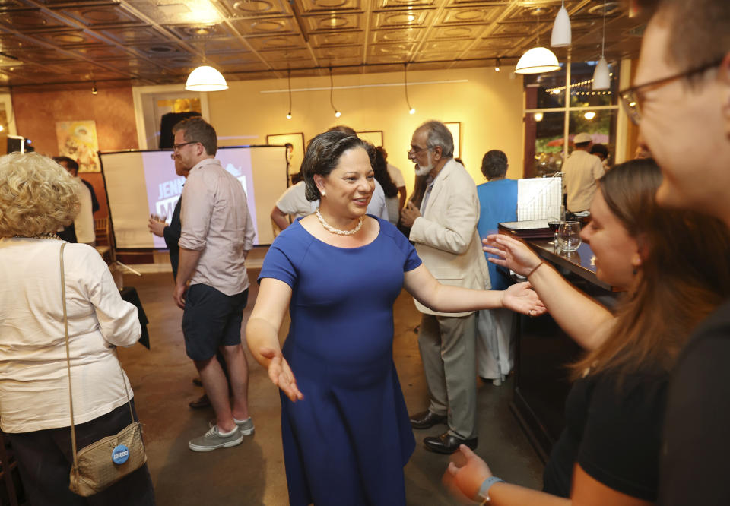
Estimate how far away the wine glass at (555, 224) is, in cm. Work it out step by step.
Edge pixels: (557, 206), (555, 248)
Physical size ≈ 31.7 cm
Apparent size = sqrt((557 - 555)^2 + (248 - 206)^2) = 42 px
Focal length ≈ 460 px
Depth = focal length * physical size / apparent size = 460 * 31.7 / 42 = 347.2 cm
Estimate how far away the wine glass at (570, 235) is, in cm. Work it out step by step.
Edge pixels: (569, 221), (569, 252)
Physical size ≈ 16.5 cm
Apparent size = 252 - 221 = 31 px
Depth = focal length * physical size / apparent size = 460 * 16.5 / 31 = 244.8 cm
